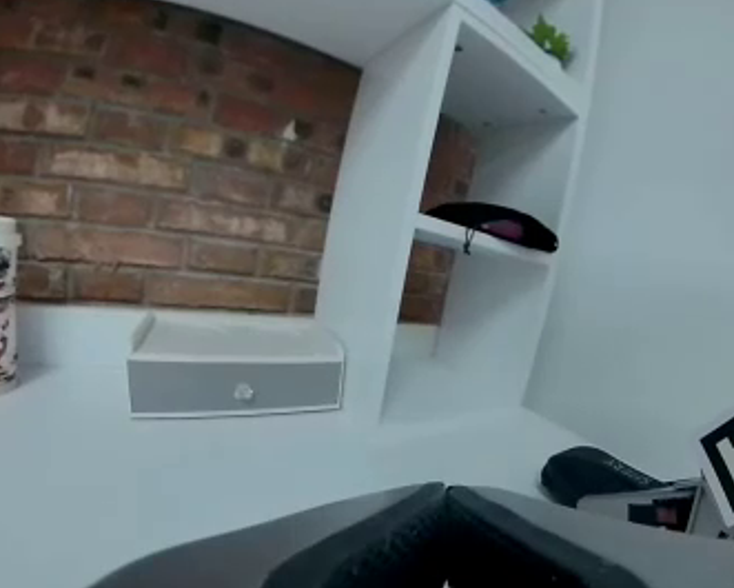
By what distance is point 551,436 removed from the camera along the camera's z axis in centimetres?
40.8

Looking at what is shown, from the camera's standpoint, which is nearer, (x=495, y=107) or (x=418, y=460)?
(x=418, y=460)

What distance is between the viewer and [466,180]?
74.5cm

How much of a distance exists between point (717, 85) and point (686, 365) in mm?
511

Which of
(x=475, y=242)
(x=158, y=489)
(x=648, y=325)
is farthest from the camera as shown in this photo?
(x=648, y=325)

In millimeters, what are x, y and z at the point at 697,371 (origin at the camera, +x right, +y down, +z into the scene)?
(520, 118, 364)

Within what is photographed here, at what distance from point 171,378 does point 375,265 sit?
0.251 m

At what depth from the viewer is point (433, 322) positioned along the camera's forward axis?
2.590 feet

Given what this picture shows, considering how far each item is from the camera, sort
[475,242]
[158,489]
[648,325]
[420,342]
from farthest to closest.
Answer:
1. [420,342]
2. [648,325]
3. [475,242]
4. [158,489]

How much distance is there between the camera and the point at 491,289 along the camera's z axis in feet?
1.836

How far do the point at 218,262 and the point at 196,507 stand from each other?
0.406m

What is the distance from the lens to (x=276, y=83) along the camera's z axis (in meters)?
0.531

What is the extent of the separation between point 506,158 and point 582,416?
0.517 metres

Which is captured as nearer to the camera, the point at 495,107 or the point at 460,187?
the point at 495,107

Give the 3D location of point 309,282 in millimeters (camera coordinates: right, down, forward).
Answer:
(-108, -21, 640)

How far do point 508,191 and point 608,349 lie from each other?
1.138 ft

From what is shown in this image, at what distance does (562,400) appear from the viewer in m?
0.577

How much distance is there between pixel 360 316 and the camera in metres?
0.409

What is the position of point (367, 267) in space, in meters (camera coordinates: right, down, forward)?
(0.000, -0.032, 0.403)

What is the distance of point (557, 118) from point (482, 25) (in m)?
0.223

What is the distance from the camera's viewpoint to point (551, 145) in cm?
47.0

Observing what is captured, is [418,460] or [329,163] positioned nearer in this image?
[418,460]

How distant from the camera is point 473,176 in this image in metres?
0.623
